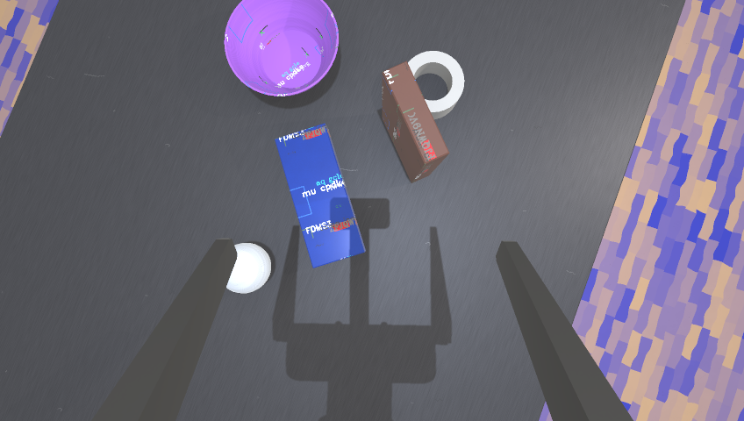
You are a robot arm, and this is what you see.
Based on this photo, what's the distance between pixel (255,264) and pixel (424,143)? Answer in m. 0.154
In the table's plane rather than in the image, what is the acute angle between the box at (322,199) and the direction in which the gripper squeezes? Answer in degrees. 72
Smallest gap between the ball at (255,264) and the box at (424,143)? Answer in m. 0.132
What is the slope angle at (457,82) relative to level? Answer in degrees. 1
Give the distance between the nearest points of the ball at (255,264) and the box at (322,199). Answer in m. 0.032
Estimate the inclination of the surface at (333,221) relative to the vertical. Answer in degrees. 90
